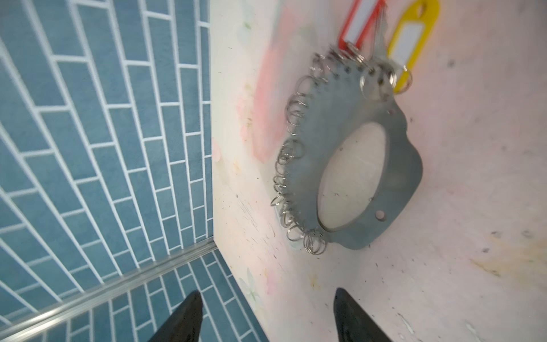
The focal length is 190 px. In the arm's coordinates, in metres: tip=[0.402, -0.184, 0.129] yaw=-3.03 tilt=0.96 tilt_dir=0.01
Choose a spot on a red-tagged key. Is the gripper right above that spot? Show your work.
Red-tagged key: at (359, 20)
Spot straight below the gripper: (381, 218)
Error right in the image ≈ -0.041 m
Error up in the image ≈ 0.135 m
Image right, in the arm's axes = (cos(yaw), sin(yaw)) = (cos(-3.03), sin(-3.03)) = (-0.994, -0.111)
Image up, in the arm's axes = (-sin(yaw), cos(yaw)) = (0.111, -0.994)
Move = error right · image right + error up · image up = -0.041 · (-0.994, -0.111) + 0.135 · (0.111, -0.994) = (0.056, -0.130) m
Goal = tip + move = (0.402, -0.184) + (0.056, -0.130) = (0.458, -0.314) m
Length of the move = √(0.056² + (-0.130)²) = 0.142 m
Lined up (within 0.02 m)? 0.142 ≥ 0.02, so no
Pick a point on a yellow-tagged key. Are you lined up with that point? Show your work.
Yellow-tagged key: at (411, 32)
Spot straight below the gripper: (381, 218)
Error right in the image ≈ -0.007 m (measured in the arm's xy plane; from this camera angle, the point appears right of the landing spot)
Error up in the image ≈ 0.121 m
Image right, in the arm's axes = (cos(yaw), sin(yaw)) = (cos(-3.03), sin(-3.03)) = (-0.994, -0.111)
Image up, in the arm's axes = (-sin(yaw), cos(yaw)) = (0.111, -0.994)
Move = error right · image right + error up · image up = -0.007 · (-0.994, -0.111) + 0.121 · (0.111, -0.994) = (0.020, -0.119) m
Goal = tip + move = (0.402, -0.184) + (0.020, -0.119) = (0.422, -0.303) m
Length of the move = √(0.020² + (-0.119)²) = 0.121 m
Lined up (within 0.02 m)? 0.121 ≥ 0.02, so no
